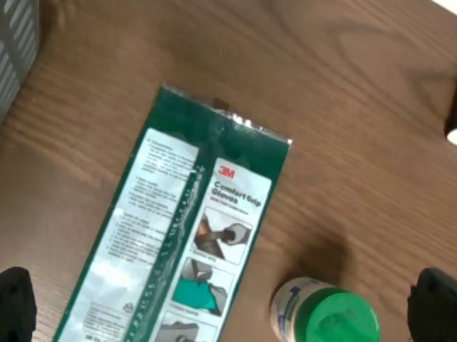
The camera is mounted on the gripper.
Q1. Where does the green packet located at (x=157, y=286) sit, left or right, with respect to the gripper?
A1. left

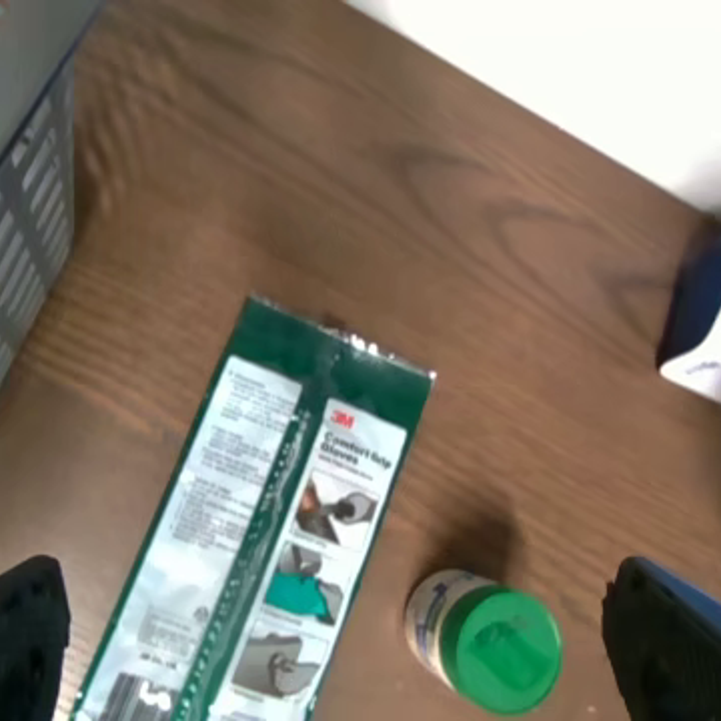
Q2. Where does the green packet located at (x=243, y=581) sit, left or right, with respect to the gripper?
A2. left

